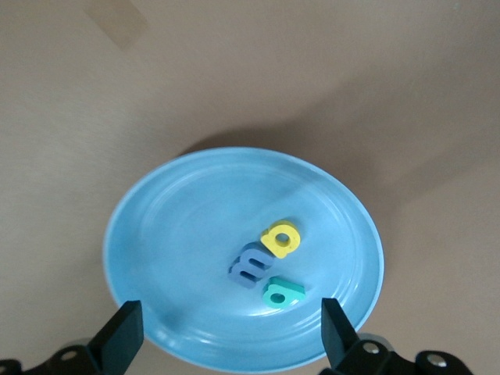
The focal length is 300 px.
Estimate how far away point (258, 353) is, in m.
0.26
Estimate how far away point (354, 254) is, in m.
0.22
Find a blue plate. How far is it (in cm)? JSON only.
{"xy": [172, 226], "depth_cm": 22.3}
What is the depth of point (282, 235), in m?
0.22
